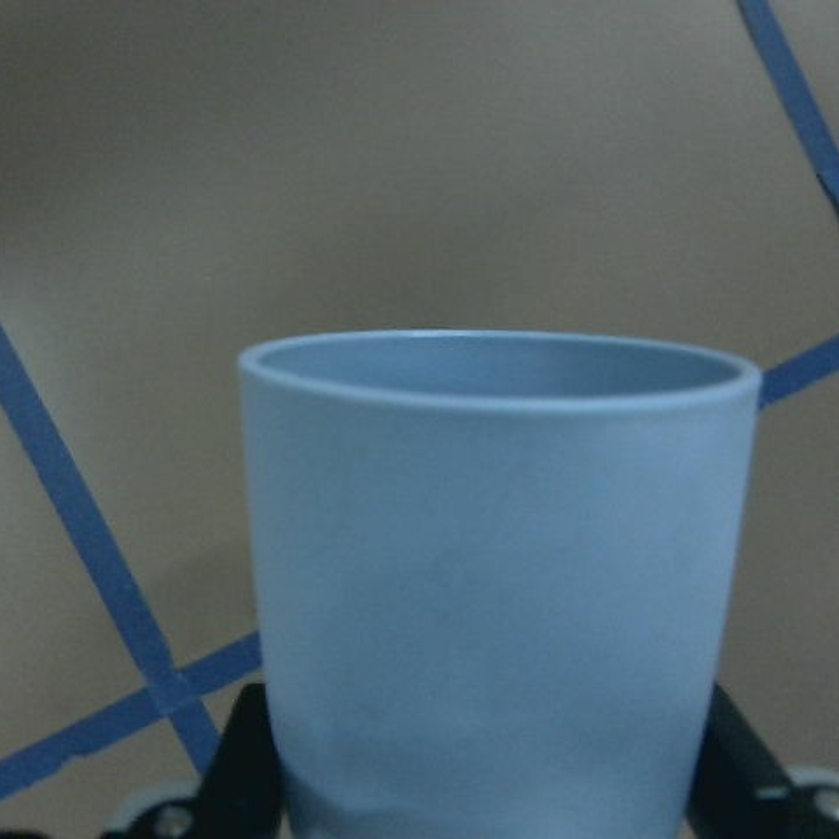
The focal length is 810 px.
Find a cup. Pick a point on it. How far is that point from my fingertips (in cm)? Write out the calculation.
Where the fingertips would meet: pixel (474, 714), depth ≈ 16.0 cm
Cup: pixel (499, 514), depth ≈ 11.3 cm
Forward = object depth − fingertip depth = 11.3 − 16.0 = -4.7 cm
Right of the fingertips ≈ 0.0 cm
Down from the fingertips ≈ -4.5 cm
Straight-line distance = √(forward² + right² + down²) = √((-4.7)² + 0.0² + (-4.5)²) = 6.5 cm
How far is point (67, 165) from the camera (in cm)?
22.2
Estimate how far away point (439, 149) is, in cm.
23.1
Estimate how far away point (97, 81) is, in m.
0.223
